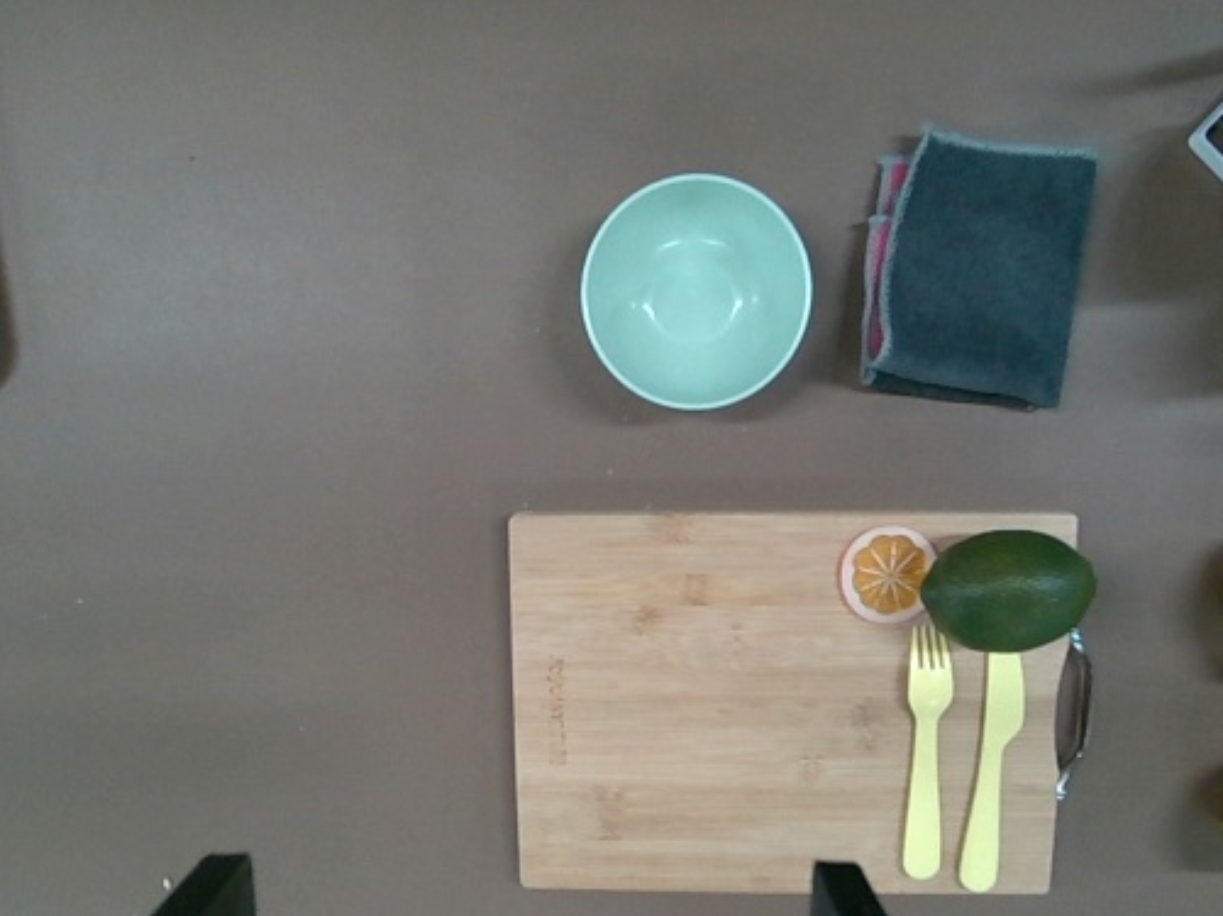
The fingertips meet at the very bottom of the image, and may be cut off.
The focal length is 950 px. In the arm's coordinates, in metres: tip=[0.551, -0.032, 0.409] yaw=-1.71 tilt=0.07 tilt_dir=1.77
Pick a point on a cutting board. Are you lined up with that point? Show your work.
Cutting board: at (714, 724)
Going straight down, the gripper lands at: (625, 545)
Offset right in the picture ≈ 0.053 m
Offset up in the picture ≈ -0.110 m
Picture right, in the arm's axes = (cos(yaw), sin(yaw)) = (cos(-1.71), sin(-1.71)) = (-0.139, -0.990)
Picture up, in the arm's axes = (-sin(yaw), cos(yaw)) = (0.990, -0.139)
Move = offset right × picture right + offset up × picture up = 0.053 × (-0.139, -0.990) + (-0.110) × (0.990, -0.139) = (-0.116, -0.037) m
New position = tip + move = (0.551, -0.032) + (-0.116, -0.037) = (0.435, -0.069) m
Distance to move = √((-0.116)² + (-0.037)²) = 0.122 m
Lined up (within 0.02 m)? 0.122 ≥ 0.02, so no
